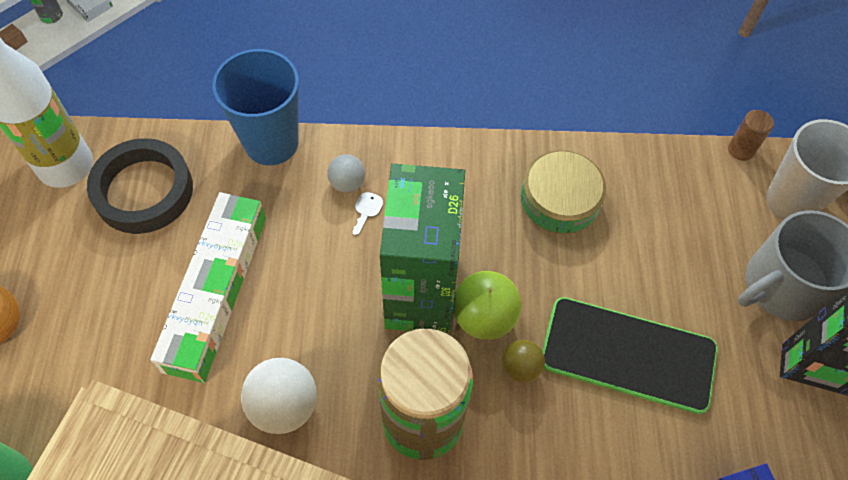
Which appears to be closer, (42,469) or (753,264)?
(42,469)

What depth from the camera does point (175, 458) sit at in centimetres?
52.0

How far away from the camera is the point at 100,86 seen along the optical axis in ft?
5.878

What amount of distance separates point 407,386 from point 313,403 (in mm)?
136

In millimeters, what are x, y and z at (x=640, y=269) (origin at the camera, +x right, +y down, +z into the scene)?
(221, 30, 823)

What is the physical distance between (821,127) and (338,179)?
48.6 centimetres

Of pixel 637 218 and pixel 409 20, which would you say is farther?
pixel 409 20

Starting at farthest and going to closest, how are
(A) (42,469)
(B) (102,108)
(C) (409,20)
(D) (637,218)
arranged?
(C) (409,20), (B) (102,108), (D) (637,218), (A) (42,469)

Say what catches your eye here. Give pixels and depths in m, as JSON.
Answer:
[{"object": "can", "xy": [563, 191], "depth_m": 0.824}, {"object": "jar", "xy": [424, 393], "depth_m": 0.609}]

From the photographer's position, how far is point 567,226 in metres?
0.823

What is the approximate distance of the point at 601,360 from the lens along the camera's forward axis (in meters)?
0.768

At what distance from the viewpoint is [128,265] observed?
2.674 ft

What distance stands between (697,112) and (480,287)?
1.223 meters

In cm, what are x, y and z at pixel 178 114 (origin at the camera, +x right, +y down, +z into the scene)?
(-53.5, -27.4, 176.0)

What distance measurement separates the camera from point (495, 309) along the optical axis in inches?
29.06

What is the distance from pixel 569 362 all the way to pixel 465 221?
0.183 meters

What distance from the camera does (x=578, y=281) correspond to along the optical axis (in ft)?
2.675

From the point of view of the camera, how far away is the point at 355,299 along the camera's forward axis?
802 millimetres
